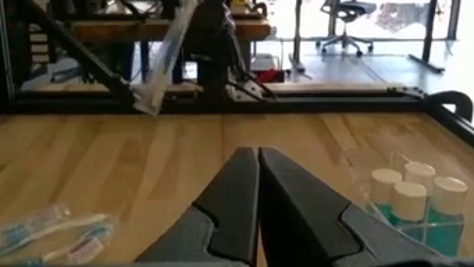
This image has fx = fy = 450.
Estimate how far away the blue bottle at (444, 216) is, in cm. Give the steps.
Actual size ≈ 2.5 cm
Edges: (429, 215), (463, 218)
Size in pixels = √((463 − 429)² + (218 − 215)²) = 34 px
Distance = focal length × actual size ÷ size in pixels = 450 × 2.5 ÷ 34 = 33.1 cm
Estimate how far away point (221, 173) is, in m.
0.088
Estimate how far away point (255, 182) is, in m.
0.083
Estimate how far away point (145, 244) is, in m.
0.421
